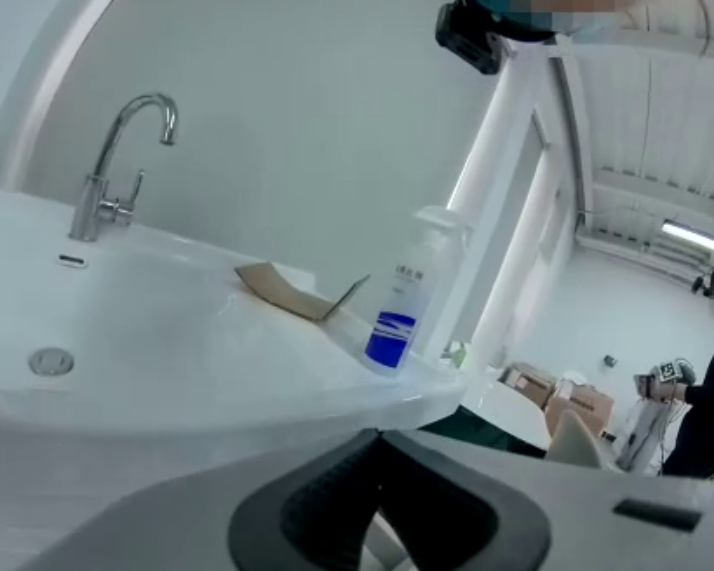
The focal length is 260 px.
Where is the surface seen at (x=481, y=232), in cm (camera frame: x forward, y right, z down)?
(123.6, 63.2, -27.9)

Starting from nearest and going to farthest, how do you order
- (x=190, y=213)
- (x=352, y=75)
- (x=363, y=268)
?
(x=190, y=213)
(x=352, y=75)
(x=363, y=268)

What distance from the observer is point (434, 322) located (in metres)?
1.252

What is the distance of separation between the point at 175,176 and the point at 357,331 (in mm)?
585

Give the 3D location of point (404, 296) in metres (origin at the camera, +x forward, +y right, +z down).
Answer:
(0.342, 0.063, 0.015)

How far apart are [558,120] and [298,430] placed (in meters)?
2.433

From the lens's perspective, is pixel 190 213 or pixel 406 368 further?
pixel 190 213

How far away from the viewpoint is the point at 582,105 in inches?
50.47

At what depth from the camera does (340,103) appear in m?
0.749

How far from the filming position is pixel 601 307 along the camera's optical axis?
8.149ft

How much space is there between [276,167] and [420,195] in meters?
0.658

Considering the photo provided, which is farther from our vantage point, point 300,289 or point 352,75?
point 352,75

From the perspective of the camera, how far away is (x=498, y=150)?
116.2 cm

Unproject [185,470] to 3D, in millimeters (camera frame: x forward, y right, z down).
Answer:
(114, -99, 103)

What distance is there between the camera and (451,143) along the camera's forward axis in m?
1.121

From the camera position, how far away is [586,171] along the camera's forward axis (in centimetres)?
187.6

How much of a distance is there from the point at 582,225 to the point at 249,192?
385.2 centimetres

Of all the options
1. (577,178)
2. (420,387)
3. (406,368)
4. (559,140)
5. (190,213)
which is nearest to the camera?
(420,387)

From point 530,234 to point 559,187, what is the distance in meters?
1.023

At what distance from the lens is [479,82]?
109.2 centimetres

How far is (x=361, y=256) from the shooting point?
1.028 metres

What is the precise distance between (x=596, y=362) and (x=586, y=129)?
2712mm
